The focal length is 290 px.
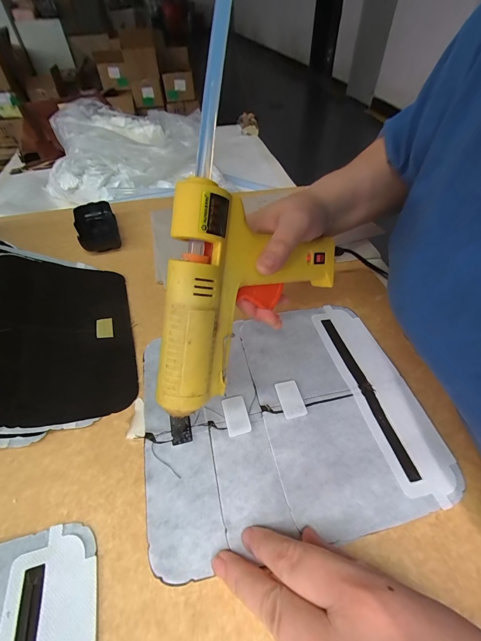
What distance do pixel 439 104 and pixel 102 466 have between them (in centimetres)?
38.8

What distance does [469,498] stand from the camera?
8.01 inches

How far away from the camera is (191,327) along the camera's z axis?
0.649 feet

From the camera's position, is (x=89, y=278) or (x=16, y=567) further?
(x=89, y=278)

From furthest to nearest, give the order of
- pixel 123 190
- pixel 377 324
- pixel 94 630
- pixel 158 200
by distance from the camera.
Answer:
pixel 123 190 > pixel 158 200 > pixel 377 324 > pixel 94 630

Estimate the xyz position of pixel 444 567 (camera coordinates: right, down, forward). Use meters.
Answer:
(0.126, 0.152, 0.179)

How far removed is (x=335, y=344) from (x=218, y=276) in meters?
0.15

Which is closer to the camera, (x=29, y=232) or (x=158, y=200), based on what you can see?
(x=29, y=232)

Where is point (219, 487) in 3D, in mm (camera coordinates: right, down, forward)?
(-15, 121, 211)

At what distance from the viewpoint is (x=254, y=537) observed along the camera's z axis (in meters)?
0.18

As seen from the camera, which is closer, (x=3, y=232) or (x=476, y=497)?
(x=476, y=497)

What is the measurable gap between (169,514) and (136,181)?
0.60 metres

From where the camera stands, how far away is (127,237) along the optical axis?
428 millimetres

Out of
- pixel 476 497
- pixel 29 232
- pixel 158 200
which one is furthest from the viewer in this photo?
pixel 158 200

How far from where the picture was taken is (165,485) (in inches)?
8.35

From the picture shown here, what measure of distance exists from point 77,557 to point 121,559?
0.03m

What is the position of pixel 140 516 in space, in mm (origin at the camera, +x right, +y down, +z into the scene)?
(-68, 135, 200)

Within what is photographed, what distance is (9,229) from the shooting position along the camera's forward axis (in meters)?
0.45

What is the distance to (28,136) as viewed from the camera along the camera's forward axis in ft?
2.52

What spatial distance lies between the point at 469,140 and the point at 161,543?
1.121 feet

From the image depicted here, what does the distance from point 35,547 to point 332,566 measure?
0.19 m

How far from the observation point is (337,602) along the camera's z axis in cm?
12.6

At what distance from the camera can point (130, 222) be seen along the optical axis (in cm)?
45.6
